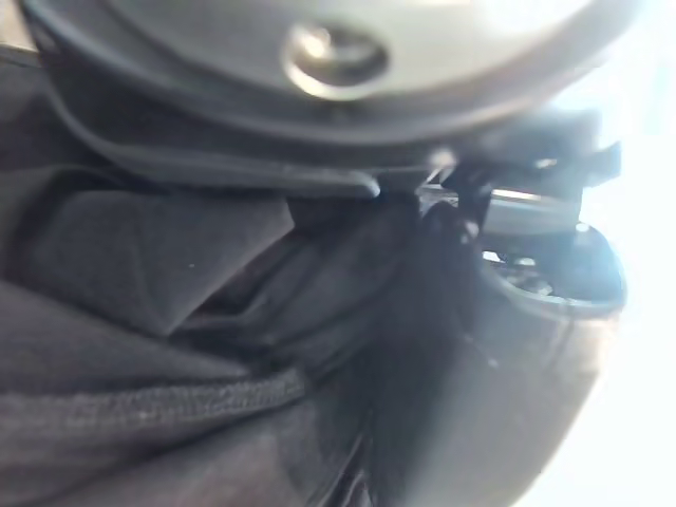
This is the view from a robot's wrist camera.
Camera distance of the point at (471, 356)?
4.1 cm.
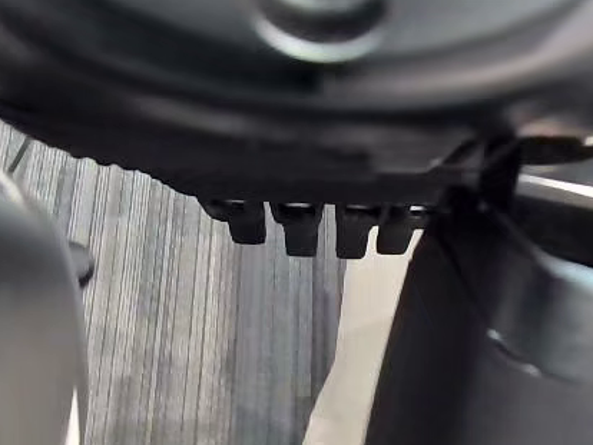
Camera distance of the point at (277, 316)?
58.9 cm.
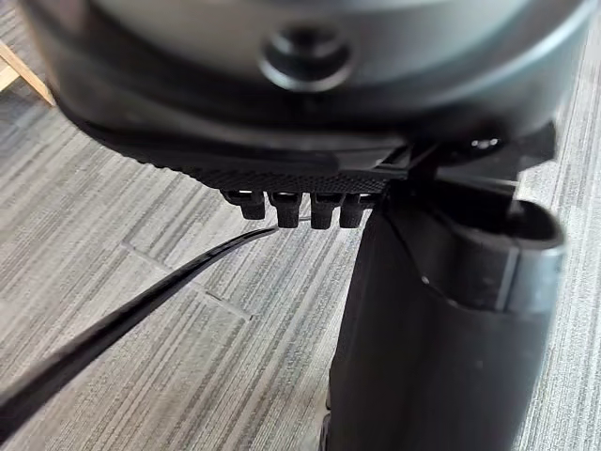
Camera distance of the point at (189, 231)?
63.6 cm.
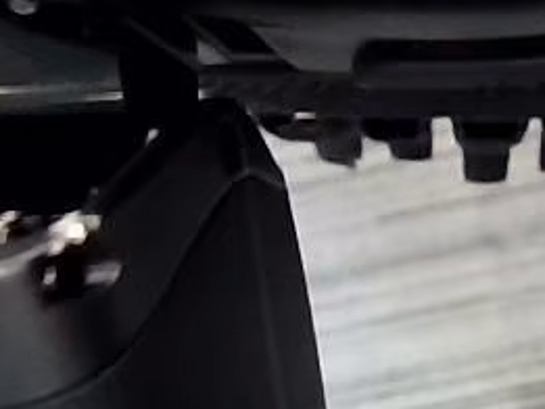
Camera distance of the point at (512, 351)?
58.1 cm.
